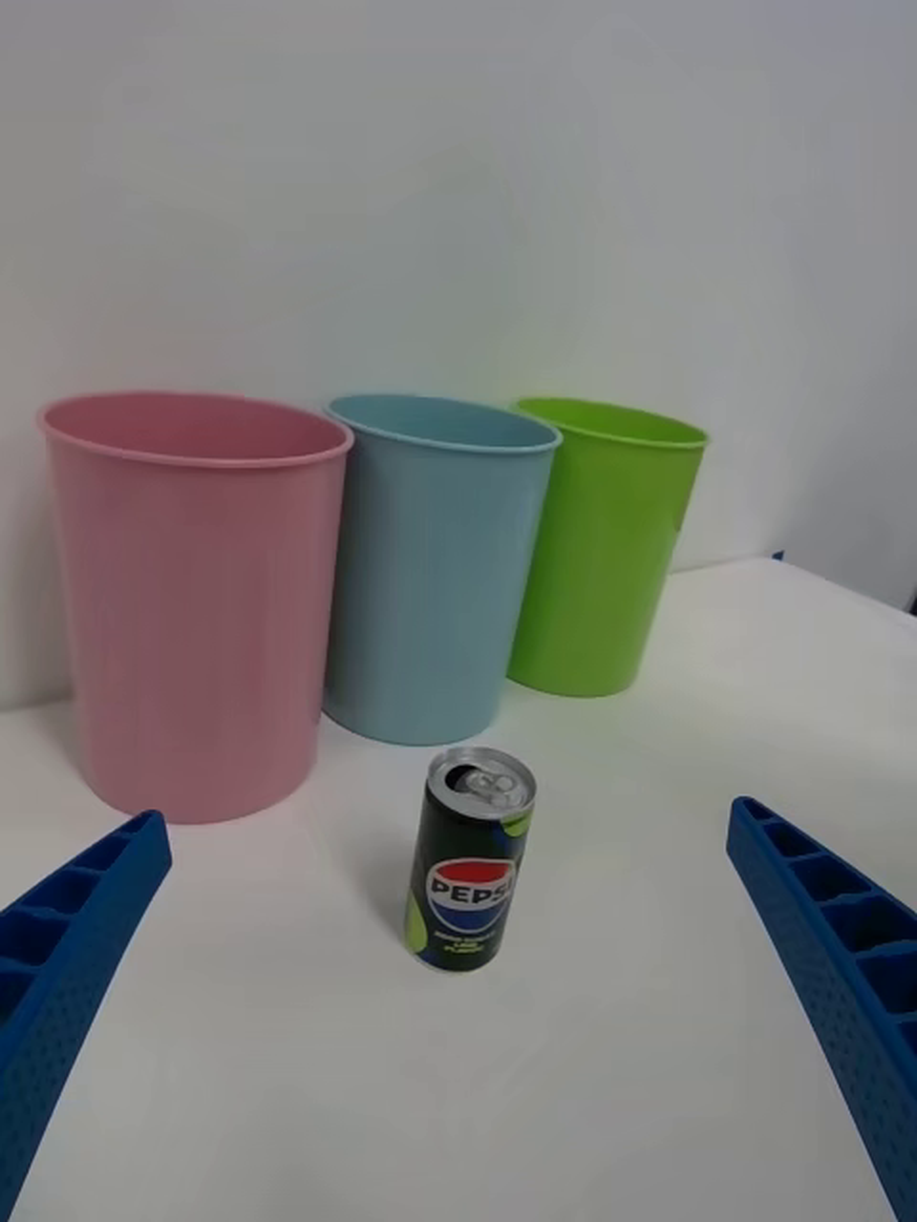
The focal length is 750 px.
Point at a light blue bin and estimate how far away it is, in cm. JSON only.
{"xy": [438, 527], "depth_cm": 46.8}
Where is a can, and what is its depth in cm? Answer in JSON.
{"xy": [476, 821], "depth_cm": 33.4}
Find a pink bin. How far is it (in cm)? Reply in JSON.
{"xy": [199, 575], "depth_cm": 37.3}
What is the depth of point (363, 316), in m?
0.538
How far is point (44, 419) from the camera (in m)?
0.378
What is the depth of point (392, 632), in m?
0.504
